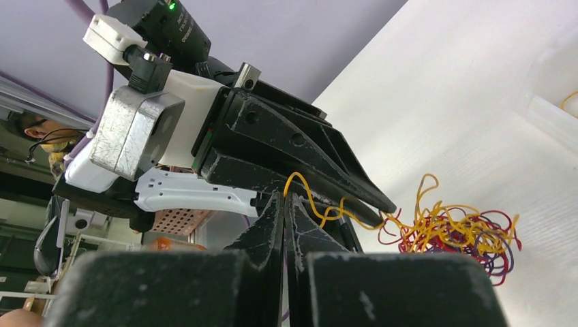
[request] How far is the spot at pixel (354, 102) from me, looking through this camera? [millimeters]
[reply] 598
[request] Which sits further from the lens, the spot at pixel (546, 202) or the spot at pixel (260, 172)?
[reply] spot at pixel (546, 202)
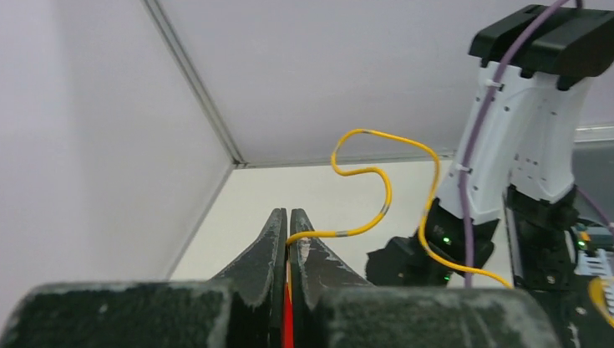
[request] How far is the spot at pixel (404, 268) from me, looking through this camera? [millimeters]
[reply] 420
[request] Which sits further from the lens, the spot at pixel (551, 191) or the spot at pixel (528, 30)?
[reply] spot at pixel (551, 191)
